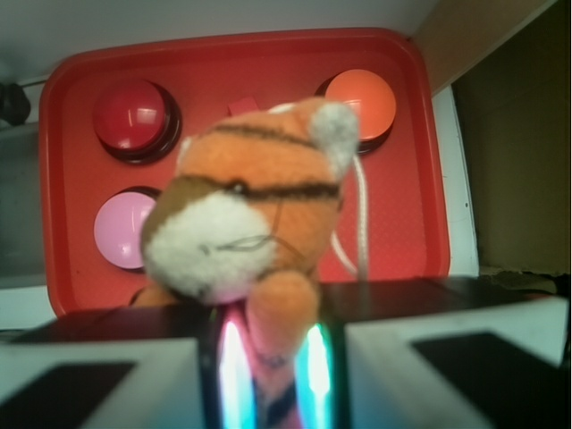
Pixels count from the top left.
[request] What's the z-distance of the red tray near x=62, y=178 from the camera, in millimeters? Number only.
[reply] 298
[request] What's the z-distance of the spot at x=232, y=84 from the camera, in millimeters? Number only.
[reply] 311
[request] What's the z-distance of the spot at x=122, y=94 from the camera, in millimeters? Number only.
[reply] 276
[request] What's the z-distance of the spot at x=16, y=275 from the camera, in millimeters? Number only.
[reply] 296
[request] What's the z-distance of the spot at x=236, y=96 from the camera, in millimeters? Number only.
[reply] 310
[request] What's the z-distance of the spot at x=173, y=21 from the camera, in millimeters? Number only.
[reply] 278
